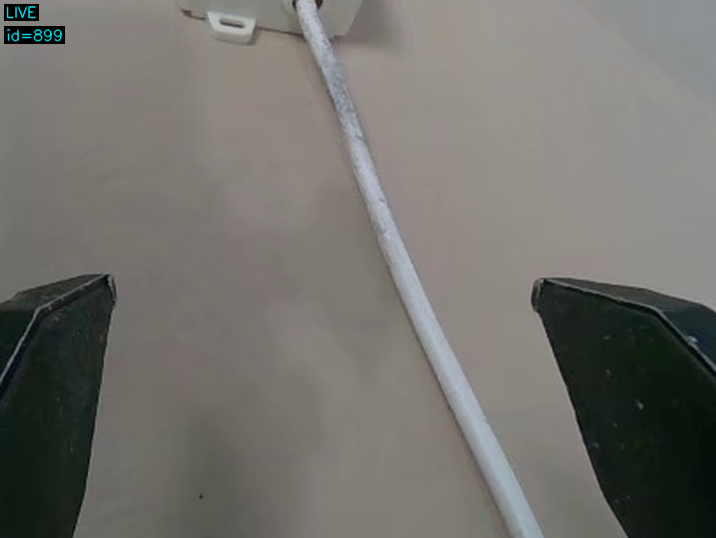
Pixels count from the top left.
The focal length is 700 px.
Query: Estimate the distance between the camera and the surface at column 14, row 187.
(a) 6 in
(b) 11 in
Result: (a)
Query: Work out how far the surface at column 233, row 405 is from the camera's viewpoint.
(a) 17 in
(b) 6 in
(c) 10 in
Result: (b)
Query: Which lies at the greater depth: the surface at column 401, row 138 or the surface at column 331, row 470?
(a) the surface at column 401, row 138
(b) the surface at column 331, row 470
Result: (a)
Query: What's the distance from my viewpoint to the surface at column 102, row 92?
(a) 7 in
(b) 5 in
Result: (a)
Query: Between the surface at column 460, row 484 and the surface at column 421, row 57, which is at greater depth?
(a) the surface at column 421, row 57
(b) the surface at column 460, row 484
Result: (a)
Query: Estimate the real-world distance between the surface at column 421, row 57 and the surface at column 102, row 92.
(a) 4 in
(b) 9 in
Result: (a)
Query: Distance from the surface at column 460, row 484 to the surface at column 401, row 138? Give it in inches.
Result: 4 in
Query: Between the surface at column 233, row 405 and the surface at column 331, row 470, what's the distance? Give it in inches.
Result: 1 in
